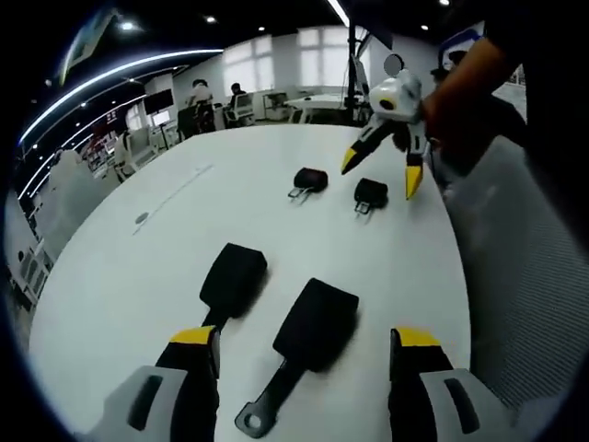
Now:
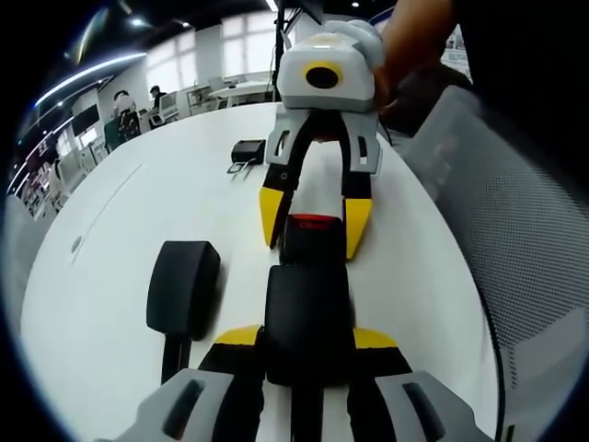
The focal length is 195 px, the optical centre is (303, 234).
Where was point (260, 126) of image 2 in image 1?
[325, 153]
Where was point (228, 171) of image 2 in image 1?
[289, 194]
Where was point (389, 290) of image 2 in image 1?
[389, 321]
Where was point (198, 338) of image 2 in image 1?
[235, 316]
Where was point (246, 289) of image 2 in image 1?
[280, 291]
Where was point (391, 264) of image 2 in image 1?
[398, 301]
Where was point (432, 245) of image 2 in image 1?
[443, 292]
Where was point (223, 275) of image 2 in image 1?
[266, 278]
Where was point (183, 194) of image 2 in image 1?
[248, 205]
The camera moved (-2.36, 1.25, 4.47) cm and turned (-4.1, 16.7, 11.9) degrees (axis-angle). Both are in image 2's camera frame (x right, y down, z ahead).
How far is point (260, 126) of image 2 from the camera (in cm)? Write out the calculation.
Same point in image 1: (325, 153)
Lens distortion: too large to triangulate
Depth ≈ 39.4 cm
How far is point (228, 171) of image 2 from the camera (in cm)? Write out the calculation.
Same point in image 1: (289, 194)
Lens distortion: too large to triangulate
Depth ≈ 25.0 cm
